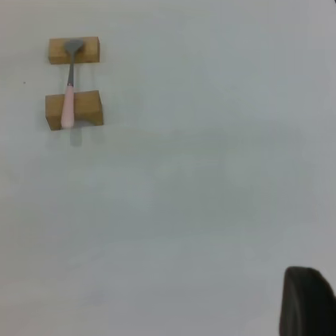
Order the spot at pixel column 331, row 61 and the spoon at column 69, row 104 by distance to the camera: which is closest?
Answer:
spoon at column 69, row 104
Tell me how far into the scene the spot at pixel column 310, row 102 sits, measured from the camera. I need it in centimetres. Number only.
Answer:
57.3
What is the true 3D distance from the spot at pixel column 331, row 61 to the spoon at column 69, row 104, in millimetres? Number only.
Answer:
324
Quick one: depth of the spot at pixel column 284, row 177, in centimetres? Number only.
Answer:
52.5
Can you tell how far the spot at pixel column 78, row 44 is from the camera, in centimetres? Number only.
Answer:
59.1
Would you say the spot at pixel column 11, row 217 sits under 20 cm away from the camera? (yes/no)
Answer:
no
